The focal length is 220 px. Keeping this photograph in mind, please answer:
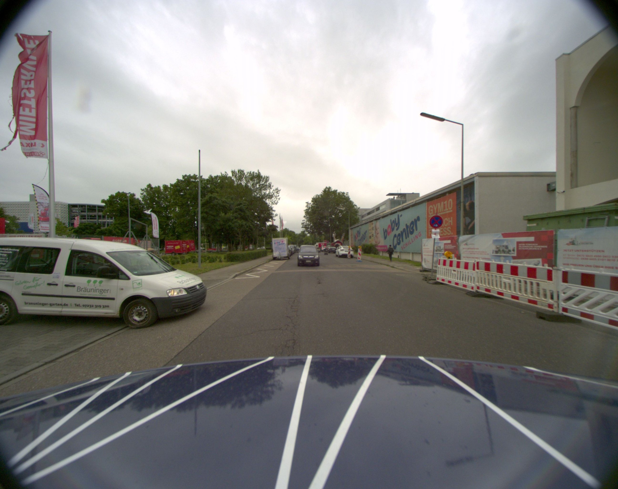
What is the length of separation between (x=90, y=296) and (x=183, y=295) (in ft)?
5.37

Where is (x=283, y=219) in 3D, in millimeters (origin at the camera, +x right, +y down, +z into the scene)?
(-9307, -9550, 76287)

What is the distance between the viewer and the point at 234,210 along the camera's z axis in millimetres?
41903

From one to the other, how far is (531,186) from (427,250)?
13.1 m

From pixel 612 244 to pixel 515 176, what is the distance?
1646cm

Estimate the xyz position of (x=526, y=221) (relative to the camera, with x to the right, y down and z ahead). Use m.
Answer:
(8.62, -0.99, 8.67)

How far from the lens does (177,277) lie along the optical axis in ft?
19.2

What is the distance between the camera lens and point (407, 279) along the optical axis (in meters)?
10.9

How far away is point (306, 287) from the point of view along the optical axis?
8.52 meters

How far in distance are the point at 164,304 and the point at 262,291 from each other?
13.0 feet

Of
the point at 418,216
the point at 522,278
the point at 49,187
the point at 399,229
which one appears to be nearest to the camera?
the point at 522,278

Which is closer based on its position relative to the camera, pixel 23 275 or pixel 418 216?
pixel 23 275

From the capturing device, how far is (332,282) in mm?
9539

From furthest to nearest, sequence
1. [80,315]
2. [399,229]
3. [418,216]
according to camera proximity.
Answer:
[399,229] → [418,216] → [80,315]

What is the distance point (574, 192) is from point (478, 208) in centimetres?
597

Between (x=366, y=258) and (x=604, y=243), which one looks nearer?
(x=604, y=243)

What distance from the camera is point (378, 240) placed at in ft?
137

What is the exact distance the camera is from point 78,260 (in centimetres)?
446

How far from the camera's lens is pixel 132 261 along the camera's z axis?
17.2 ft

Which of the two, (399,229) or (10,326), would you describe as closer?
(10,326)

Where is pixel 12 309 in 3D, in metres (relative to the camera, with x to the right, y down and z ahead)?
(-5.87, 1.23, 4.27)

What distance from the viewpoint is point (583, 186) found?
11.6m

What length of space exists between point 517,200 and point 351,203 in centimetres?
5774
